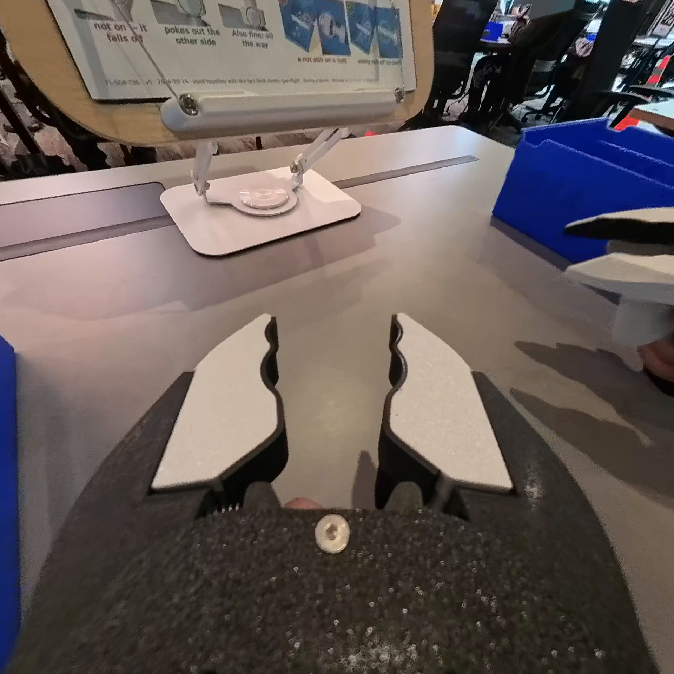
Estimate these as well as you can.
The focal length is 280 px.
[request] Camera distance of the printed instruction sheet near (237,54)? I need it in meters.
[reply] Maybe 0.206 meters.
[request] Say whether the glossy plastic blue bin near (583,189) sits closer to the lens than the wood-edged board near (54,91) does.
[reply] No.
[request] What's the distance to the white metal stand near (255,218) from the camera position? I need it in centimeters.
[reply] The camera is 34.8 centimeters from the white metal stand near (255,218).
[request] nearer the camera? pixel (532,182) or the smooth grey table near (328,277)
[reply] The smooth grey table near (328,277) is nearer the lens.
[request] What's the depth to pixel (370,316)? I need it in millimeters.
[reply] It's 266 millimeters away.
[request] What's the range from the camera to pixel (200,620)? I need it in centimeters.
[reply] I'd say 4.0 centimeters.
